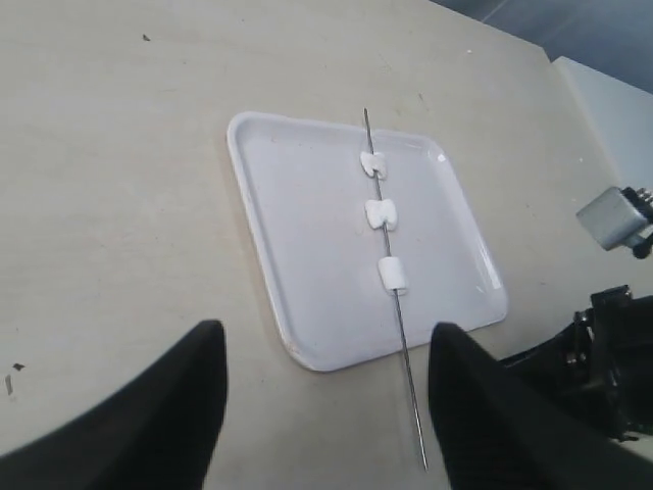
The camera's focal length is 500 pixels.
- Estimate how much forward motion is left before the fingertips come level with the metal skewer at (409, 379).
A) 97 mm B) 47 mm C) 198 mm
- C
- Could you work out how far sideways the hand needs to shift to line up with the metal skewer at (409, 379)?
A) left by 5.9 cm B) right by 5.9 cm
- B
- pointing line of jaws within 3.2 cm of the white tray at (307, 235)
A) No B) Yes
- A
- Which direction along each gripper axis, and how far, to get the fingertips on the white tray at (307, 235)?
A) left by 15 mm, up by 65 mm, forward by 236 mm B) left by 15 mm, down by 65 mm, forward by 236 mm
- B
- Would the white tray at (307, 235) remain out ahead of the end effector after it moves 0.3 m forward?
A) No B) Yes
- A
